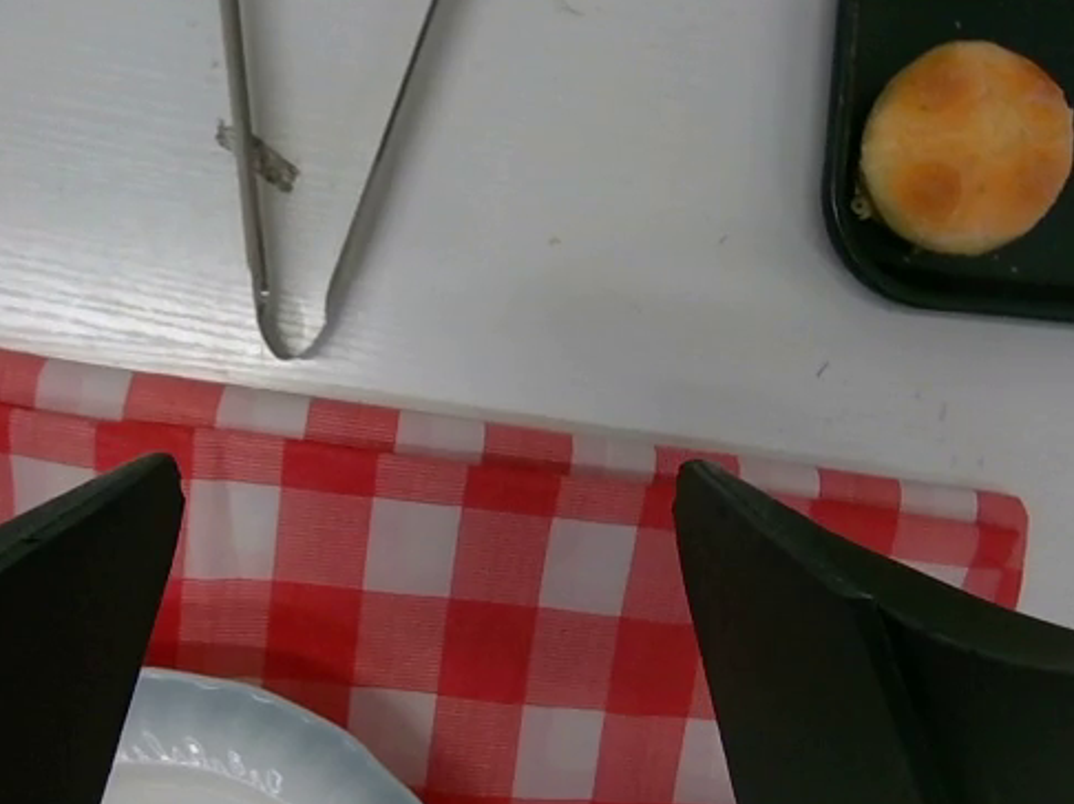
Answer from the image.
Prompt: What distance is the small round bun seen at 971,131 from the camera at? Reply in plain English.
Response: 10.4 in or so.

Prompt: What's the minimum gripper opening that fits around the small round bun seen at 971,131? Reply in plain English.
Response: Probably around 2.5 in.

